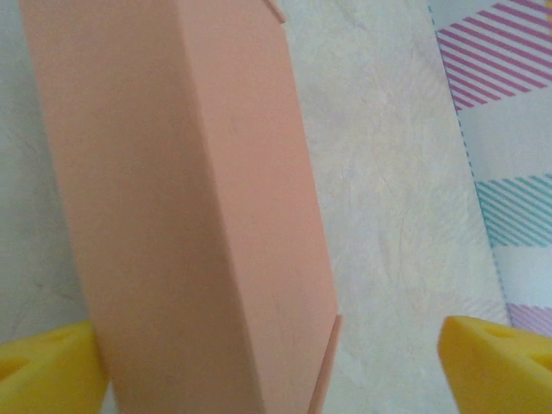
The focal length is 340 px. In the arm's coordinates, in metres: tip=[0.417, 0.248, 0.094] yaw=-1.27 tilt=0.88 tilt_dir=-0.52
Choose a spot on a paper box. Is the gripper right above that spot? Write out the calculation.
Paper box: pixel (182, 198)
Where the gripper would land: (277, 336)
Gap right in the picture ≈ -0.031 m
Gap up in the picture ≈ 0.035 m
Picture right, in the arm's axes = (cos(yaw), sin(yaw)) = (cos(-1.27), sin(-1.27)) = (0.296, -0.955)
Picture up, in the arm's axes = (-sin(yaw), cos(yaw)) = (0.955, 0.296)
Move = gap right × picture right + gap up × picture up = -0.031 × (0.296, -0.955) + 0.035 × (0.955, 0.296) = (0.024, 0.040) m
New position = tip + move = (0.417, 0.248) + (0.024, 0.040) = (0.441, 0.288) m
Distance to move = √(0.024² + 0.040²) = 0.047 m
Lined up (within 0.02 m)? 0.047 ≥ 0.02, so no
